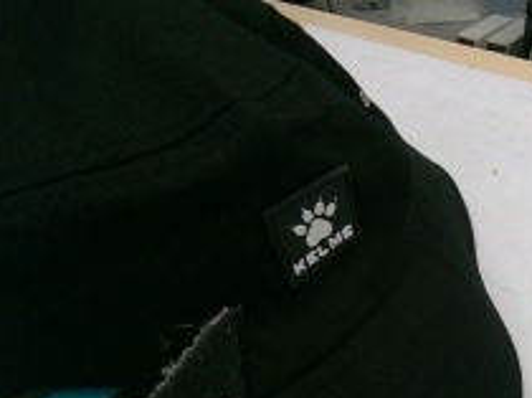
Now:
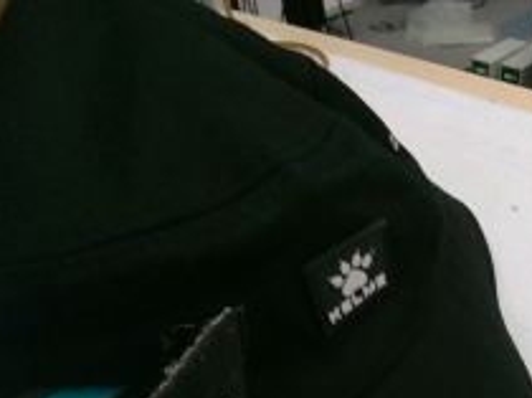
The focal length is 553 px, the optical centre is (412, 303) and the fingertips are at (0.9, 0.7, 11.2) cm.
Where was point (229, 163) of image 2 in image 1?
[178, 102]
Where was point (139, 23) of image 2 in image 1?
out of view
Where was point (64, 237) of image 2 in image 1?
[2, 178]
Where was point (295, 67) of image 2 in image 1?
[254, 13]
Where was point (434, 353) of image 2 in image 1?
[406, 308]
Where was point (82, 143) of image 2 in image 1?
[19, 80]
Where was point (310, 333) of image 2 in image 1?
[274, 285]
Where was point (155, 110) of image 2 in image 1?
[98, 47]
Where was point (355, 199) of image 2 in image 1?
[315, 143]
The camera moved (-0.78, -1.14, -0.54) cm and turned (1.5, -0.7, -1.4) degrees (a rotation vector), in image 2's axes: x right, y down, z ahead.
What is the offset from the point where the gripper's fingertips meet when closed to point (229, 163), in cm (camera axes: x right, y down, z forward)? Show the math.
In image 1: (178, 102)
Lens distortion: small
Without the rotation = (178, 102) rotated by (-1.5, 0.7, 1.4) degrees = (193, 114)
Shift in y = 114 − 163 = -49 px
Pixels from centre = 114 − 303 = -189 px
Depth = (focal length × move down − pixels from centre × move ahead) / shift = (553 × (-1.14) − (-189) × (-0.54)) / (-49) = (-630.42 − 102.06) / (-49) = -732.48 / (-49) = 14.9 cm
Right of the camera = (x − centre x) × depth / focal length = (229 − 412) × 14.9 / 553 = -4.9 cm
Down from the camera = (y − centre y) × depth / focal length = (163 − 303) × 14.9 / 553 = -3.8 cm
From the fingertips = (right, down, depth) − fingertips = (-4.9, -3.8, 14.9) − (0.9, 0.7, 11.2) = (-5.8, -4.5, 3.7) cm
Between the fingers? no
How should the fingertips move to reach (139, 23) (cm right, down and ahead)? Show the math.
In image 1: out of view, so can't triangulate
Estimated depth ≈ 15.1 cm
Right of the camera ≈ -7.6 cm
Down from the camera ≈ -7.7 cm
From the fingertips = (right, down, depth) − fingertips = (-7.6, -7.7, 15.1) − (0.9, 0.7, 11.2) = (-8.5, -8.4, 3.9) cm
Between the fingers? no
